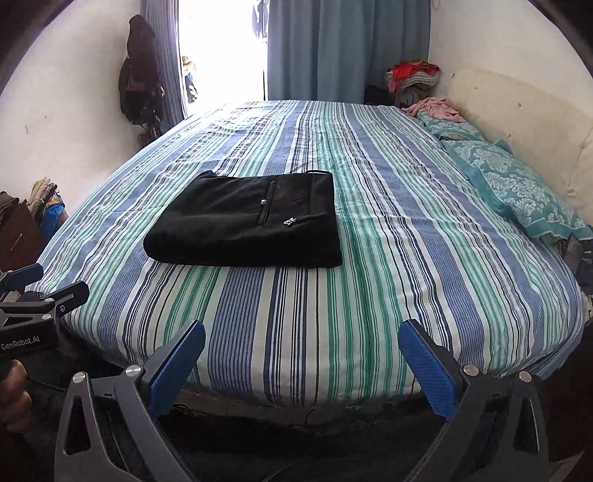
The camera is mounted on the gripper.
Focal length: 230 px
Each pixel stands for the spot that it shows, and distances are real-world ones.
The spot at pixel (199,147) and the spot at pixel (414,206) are 742 millimetres apart.
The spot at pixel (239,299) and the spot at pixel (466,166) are 854 millimetres apart.
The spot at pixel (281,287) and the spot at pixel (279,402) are 148 millimetres apart.
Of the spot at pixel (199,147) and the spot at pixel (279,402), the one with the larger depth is the spot at pixel (199,147).
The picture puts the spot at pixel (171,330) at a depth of 241 millimetres.
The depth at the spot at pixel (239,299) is 282 millimetres.
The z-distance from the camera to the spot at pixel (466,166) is 625 millimetres.
